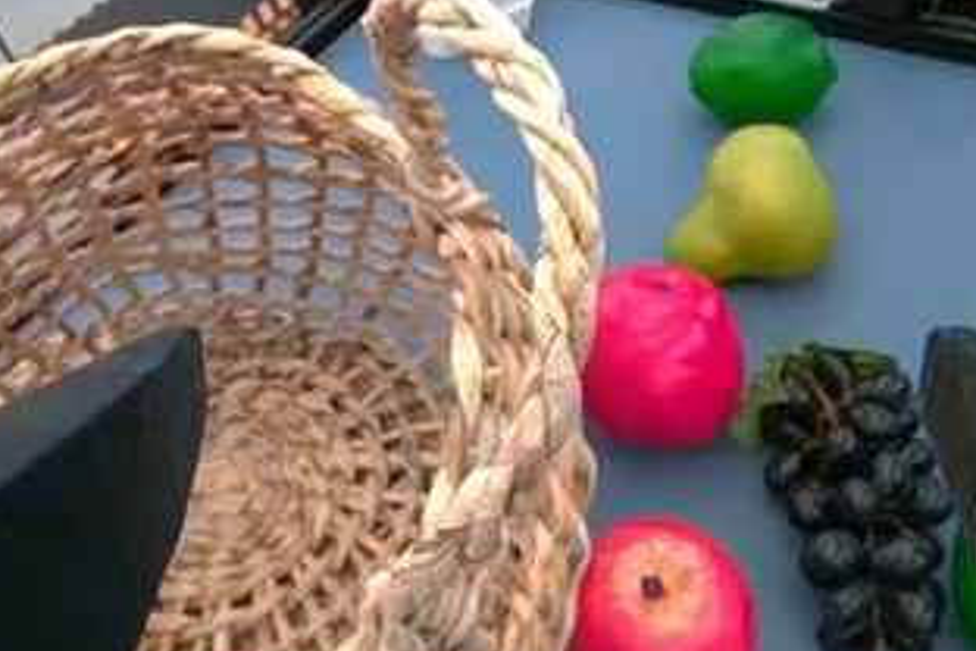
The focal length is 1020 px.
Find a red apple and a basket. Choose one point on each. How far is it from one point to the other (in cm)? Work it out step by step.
Red apple: at (667, 358), depth ≈ 44.3 cm
Basket: at (145, 186), depth ≈ 46.7 cm
Gap in the image plane ≈ 24.8 cm
Depth gap = 46.7 - 44.3 = 2.4 cm
Total distance = √(gap in the image plane² + depth gap²) = √(24.8² + 2.4²) = 24.9 cm
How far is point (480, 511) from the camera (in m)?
0.171
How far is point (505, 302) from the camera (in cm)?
27.9
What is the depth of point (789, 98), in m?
0.611
